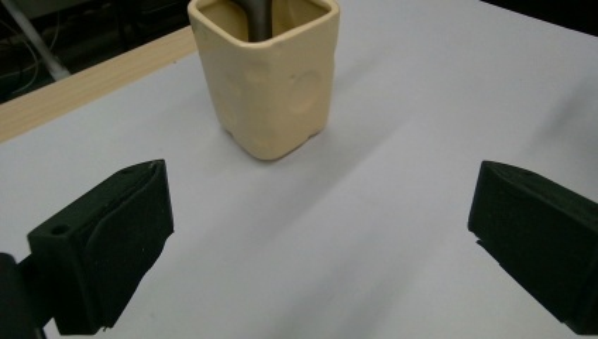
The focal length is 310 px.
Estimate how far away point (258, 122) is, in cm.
21.8
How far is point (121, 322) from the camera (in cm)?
18.4
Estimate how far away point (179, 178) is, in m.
0.250
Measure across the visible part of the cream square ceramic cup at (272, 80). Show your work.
Physical size ≈ 9.6 cm
Edges: (206, 80), (332, 80)
Apparent size = 332 − 206 = 126 px
